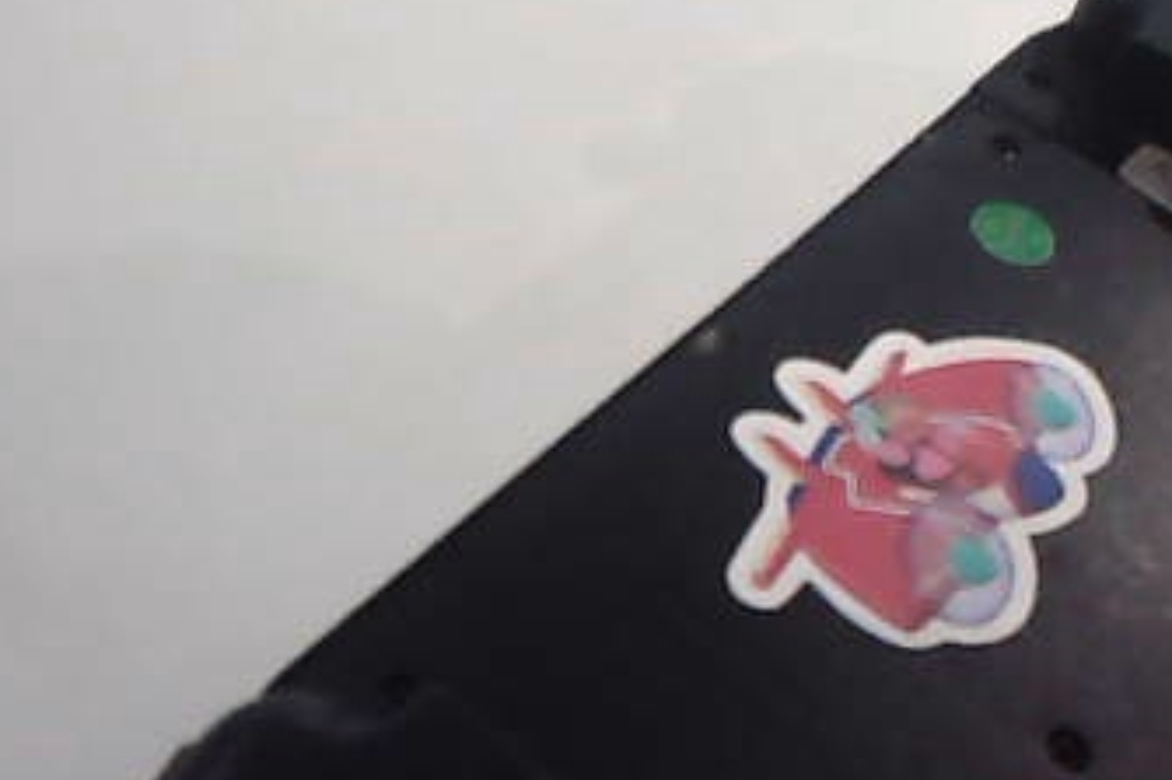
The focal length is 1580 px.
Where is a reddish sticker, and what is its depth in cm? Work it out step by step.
Location: (921, 459)
Edge pixels: (767, 480), (1085, 501)
Size in pixels = sqrt((1085 - 767)**2 + (501 - 480)**2) = 319 px
Physical size ~ 3.4 cm
Depth = focal length * physical size / size in pixels = 1580 * 3.4 / 319 = 16.8 cm
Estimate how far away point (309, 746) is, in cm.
12.6
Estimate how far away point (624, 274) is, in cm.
19.8
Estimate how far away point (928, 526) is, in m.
0.157
